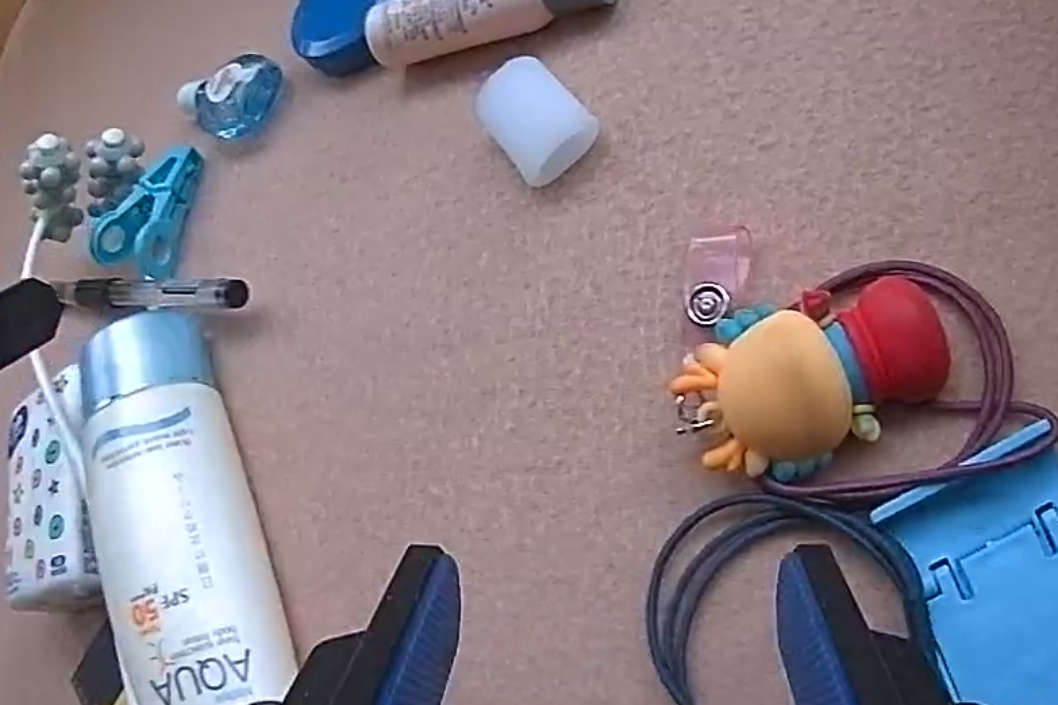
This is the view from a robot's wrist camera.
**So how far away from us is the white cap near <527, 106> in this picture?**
Roughly 18.9 cm.

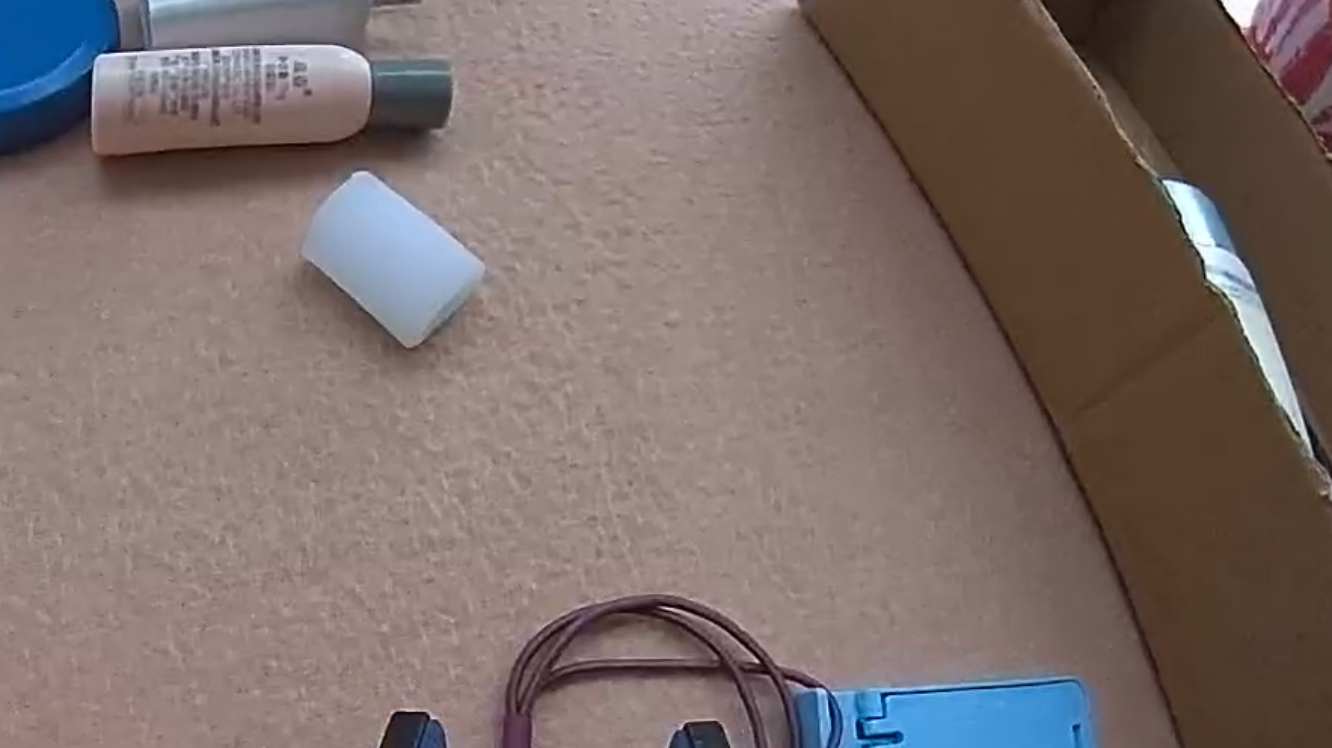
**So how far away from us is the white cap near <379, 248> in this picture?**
Roughly 15.5 cm.

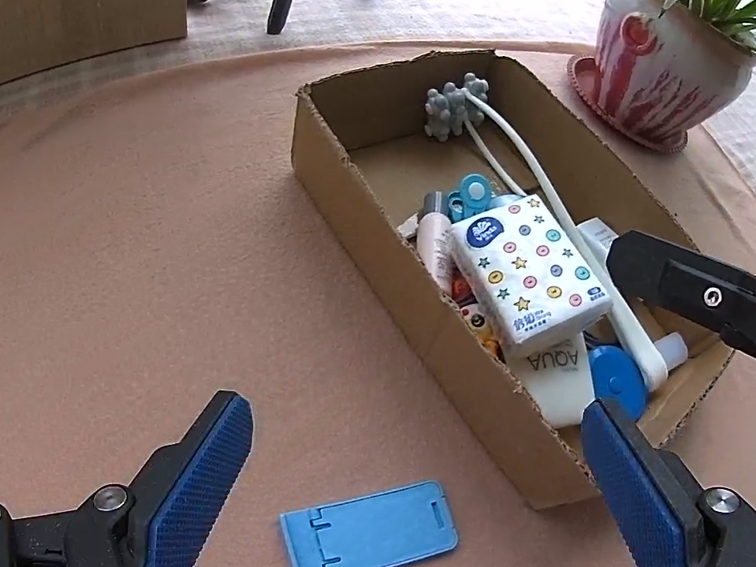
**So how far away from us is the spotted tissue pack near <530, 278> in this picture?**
Roughly 22.1 cm.

